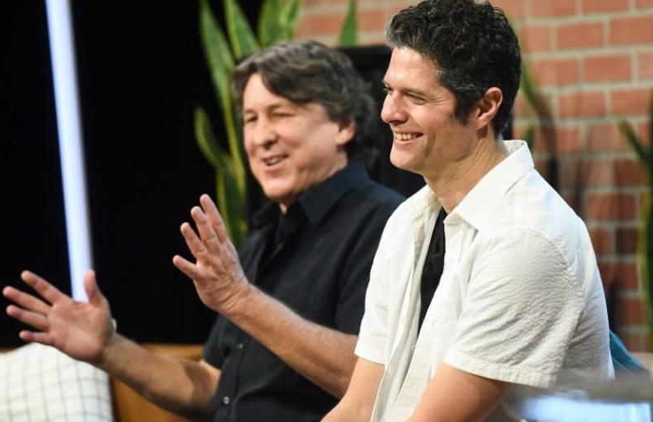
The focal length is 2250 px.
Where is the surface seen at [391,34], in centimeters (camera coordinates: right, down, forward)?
(11, -29, 377)

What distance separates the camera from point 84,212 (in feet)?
28.2

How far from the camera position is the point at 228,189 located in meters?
7.29

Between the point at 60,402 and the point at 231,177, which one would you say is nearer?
the point at 60,402

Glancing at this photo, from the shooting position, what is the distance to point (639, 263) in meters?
6.40

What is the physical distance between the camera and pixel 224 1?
27.5 feet

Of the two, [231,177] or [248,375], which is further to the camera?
[231,177]

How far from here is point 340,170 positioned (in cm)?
504

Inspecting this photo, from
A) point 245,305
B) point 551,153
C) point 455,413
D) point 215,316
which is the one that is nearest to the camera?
point 455,413

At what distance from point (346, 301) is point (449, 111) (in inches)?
41.8

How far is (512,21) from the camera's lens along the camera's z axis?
6.84 m

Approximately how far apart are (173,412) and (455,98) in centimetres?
170

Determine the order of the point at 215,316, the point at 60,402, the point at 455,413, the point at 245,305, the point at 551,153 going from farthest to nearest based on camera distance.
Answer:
the point at 215,316 → the point at 551,153 → the point at 60,402 → the point at 245,305 → the point at 455,413

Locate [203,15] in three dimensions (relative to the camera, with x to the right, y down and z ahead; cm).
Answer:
(-41, -64, 740)

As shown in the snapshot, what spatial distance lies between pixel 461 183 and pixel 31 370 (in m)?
2.24

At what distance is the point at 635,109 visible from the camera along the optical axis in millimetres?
6347

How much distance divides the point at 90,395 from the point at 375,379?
1734 mm

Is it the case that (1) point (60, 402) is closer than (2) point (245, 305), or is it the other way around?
(2) point (245, 305)

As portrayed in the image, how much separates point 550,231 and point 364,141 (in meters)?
1.87

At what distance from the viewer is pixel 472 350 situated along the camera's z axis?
3.33 metres

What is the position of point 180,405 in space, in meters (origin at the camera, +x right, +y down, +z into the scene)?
(-0.33, 0.44, 5.05)

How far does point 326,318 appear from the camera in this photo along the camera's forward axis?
4.69 m

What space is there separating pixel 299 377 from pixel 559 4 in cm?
234
